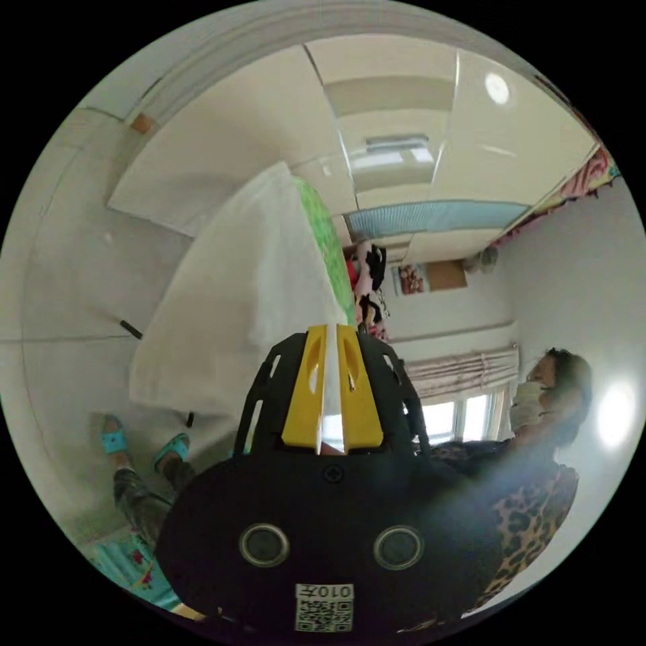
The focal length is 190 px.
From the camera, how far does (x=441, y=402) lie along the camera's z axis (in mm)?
2100

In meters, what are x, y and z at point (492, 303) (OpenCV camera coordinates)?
(2.341, -0.350, 2.007)

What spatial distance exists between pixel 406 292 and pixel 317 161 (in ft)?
7.062

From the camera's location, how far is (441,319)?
7.368 feet

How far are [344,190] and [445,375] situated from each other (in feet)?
7.488

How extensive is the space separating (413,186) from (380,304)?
4.691 ft

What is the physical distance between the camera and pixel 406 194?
765mm

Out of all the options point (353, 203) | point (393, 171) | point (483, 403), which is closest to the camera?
point (393, 171)

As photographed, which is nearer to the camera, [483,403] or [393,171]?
[393,171]

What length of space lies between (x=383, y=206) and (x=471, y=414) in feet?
10.380

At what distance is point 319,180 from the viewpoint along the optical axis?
62.2 cm

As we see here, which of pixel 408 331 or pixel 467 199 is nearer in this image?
pixel 467 199

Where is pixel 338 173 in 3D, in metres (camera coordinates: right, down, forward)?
(0.052, -0.607, 0.590)

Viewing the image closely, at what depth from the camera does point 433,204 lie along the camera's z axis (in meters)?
0.850

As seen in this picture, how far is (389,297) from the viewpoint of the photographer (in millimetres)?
2430

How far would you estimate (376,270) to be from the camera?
54.10 inches

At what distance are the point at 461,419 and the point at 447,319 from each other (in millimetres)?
1614

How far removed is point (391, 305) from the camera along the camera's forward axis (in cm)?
243.0

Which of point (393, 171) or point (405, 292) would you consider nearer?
point (393, 171)

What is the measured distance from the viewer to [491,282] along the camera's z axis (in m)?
1.992

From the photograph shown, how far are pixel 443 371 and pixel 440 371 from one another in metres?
0.038

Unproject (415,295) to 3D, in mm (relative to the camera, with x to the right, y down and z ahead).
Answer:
(1208, -441, 2329)

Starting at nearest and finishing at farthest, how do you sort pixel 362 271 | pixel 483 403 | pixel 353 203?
1. pixel 353 203
2. pixel 362 271
3. pixel 483 403
